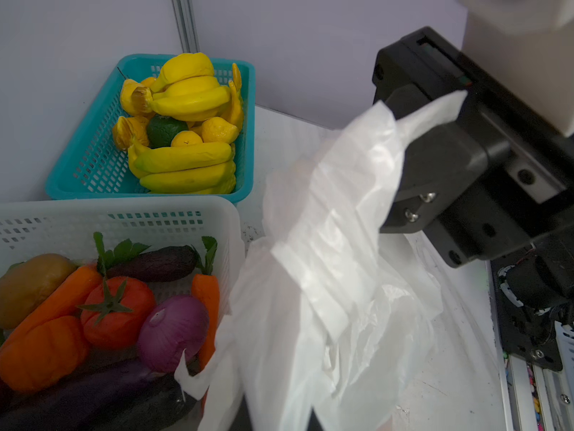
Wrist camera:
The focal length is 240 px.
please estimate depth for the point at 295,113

Estimated at 661 mm.

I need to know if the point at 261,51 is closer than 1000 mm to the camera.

Yes

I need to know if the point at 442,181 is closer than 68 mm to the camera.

No

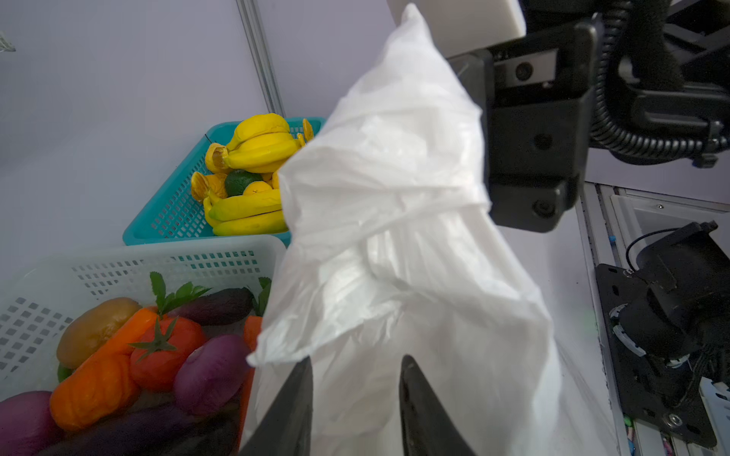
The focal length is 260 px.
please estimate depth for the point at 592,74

Estimated at 85 mm.

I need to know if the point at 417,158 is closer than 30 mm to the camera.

No

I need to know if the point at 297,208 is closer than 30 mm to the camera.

No

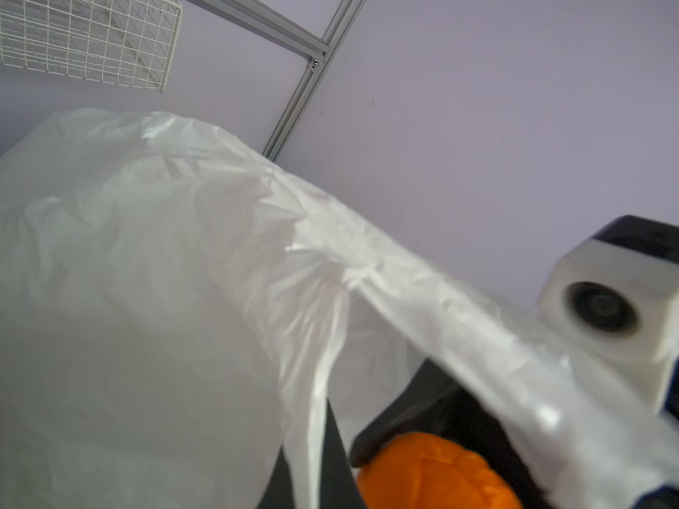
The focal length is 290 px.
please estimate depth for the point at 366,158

Estimated at 674 mm.

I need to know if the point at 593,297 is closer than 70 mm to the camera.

No

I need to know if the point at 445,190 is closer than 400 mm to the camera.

No

